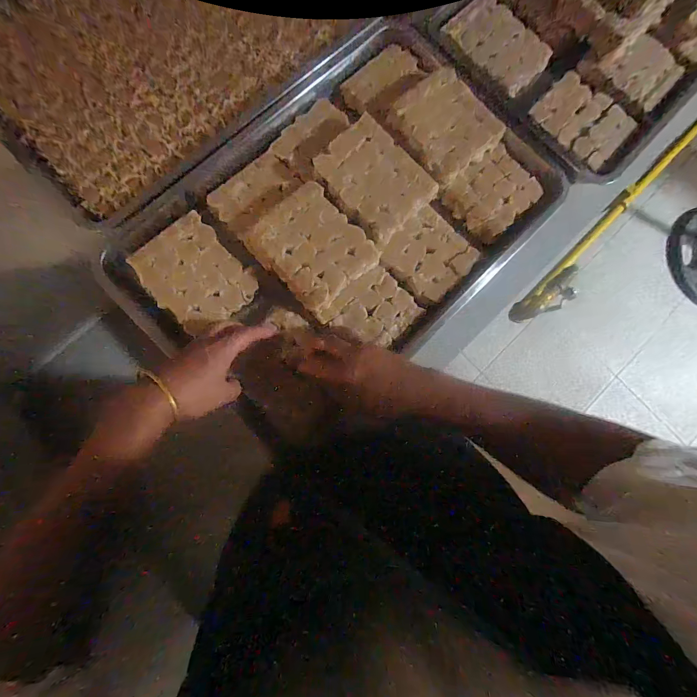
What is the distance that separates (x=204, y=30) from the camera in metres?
0.50

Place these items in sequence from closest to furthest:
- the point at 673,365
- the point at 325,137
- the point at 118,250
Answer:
the point at 118,250
the point at 325,137
the point at 673,365

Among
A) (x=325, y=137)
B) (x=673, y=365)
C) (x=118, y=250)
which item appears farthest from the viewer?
(x=673, y=365)

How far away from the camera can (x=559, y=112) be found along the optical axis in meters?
0.54

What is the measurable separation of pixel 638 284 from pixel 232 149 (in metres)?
1.85

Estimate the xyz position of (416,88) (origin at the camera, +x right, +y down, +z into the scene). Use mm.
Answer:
(99, -380, 505)

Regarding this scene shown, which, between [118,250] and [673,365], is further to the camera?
[673,365]

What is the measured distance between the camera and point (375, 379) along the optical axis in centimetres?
39.7

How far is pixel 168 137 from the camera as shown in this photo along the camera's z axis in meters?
0.49

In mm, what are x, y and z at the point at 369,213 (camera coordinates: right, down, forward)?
(29, -185, 474)

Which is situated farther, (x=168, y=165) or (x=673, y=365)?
(x=673, y=365)

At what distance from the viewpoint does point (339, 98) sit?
1.693ft

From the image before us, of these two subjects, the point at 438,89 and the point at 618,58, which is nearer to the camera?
the point at 438,89

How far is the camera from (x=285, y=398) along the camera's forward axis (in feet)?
1.48

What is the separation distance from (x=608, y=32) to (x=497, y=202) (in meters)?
0.33

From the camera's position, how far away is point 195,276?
0.47 m

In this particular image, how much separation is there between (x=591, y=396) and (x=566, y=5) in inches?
54.17

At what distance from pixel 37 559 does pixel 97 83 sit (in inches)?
22.92

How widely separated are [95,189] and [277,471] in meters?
0.44

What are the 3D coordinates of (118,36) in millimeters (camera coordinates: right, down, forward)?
(-326, -443, 491)

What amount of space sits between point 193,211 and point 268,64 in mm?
251

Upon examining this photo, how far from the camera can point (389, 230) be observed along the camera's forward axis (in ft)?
1.58

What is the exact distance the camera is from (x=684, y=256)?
58.12 inches
